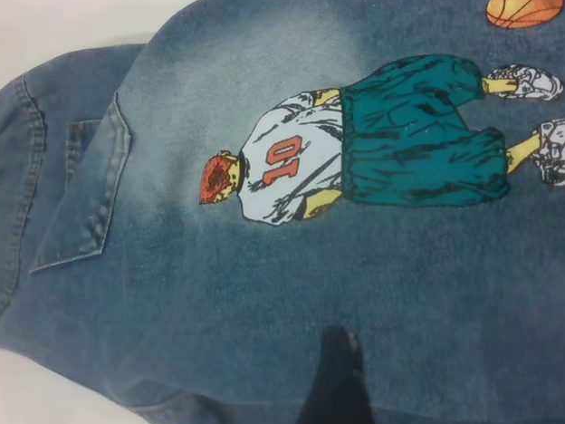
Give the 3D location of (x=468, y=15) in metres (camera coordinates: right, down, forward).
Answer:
(0.075, -0.079, 0.226)

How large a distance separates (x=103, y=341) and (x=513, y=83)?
22.8cm

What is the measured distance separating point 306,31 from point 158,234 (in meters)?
0.121

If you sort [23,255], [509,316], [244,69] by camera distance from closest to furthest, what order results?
[509,316], [244,69], [23,255]

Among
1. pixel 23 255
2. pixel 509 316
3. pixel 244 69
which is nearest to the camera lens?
pixel 509 316

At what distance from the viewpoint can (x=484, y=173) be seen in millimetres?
199

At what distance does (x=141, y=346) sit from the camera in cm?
26.8

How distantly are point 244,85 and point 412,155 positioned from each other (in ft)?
0.318

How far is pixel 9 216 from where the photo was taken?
0.409 m

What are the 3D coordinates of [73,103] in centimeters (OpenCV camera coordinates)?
(-14.9, -7.7, 39.6)

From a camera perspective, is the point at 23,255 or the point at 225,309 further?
the point at 23,255

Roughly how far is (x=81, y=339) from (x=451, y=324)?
20.3 cm

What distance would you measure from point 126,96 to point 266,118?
88 millimetres

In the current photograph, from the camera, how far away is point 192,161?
0.891 feet

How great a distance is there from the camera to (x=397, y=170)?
8.36 inches

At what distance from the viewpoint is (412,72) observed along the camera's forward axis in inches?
8.75

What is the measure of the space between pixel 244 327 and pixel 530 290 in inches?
4.28

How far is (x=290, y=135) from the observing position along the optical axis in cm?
24.3

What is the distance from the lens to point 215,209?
0.255 m

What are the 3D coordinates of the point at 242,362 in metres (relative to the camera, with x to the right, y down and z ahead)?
(-0.017, 0.063, 0.230)

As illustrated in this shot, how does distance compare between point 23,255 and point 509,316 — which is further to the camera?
point 23,255

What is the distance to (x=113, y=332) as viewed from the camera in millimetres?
284
